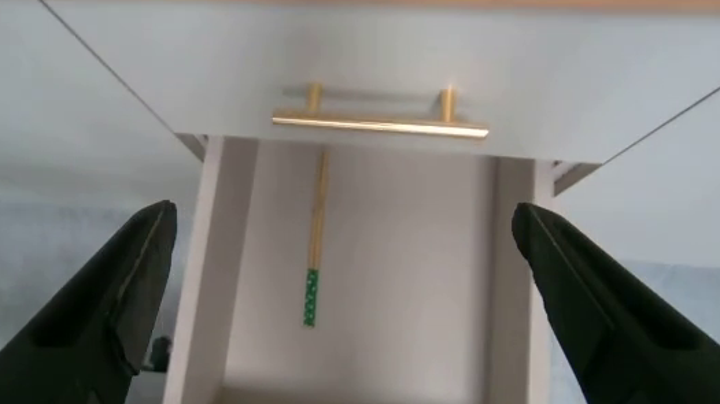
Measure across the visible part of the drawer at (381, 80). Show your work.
Physical span ≈ 38.3 cm
Opposite edges: (117, 72), (709, 91)
Span in pixels = √((709 - 117)² + (91 - 72)²) = 592 px
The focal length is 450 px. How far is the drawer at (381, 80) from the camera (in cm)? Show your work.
Distance from the camera = focal length × physical span / span in pixels = 450 × 38.3 / 592 = 29.1 cm
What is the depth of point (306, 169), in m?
0.619
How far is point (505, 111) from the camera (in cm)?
32.0
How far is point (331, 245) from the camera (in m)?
0.602
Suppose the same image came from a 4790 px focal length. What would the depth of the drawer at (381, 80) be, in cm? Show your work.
Distance from the camera = focal length × physical span / span in pixels = 4790 × 38.3 / 592 = 309.9 cm
